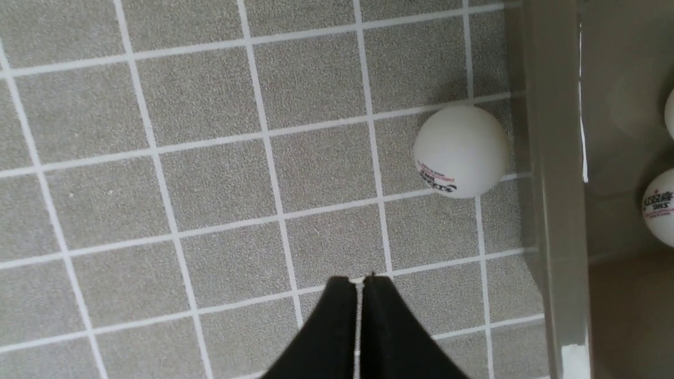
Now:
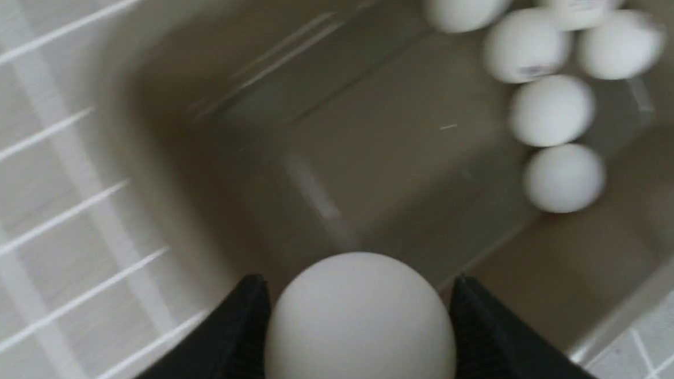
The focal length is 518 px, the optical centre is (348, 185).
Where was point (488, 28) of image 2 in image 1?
out of view
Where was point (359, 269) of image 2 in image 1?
moved
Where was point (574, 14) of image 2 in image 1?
out of view
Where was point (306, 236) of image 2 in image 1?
[653, 141]
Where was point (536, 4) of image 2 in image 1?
out of view
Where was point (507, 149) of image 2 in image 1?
out of view
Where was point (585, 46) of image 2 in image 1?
out of view
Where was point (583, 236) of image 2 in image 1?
out of view
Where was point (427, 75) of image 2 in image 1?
out of view
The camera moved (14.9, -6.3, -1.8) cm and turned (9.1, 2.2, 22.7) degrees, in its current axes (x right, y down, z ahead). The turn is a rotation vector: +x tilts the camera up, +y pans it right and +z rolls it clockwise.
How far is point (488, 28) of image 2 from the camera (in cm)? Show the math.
Same point in image 1: out of view, so can't triangulate
Estimated depth ≈ 30.5 cm
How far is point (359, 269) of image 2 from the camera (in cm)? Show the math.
Same point in image 1: it moved, so can't triangulate
Estimated depth ≈ 10.9 cm
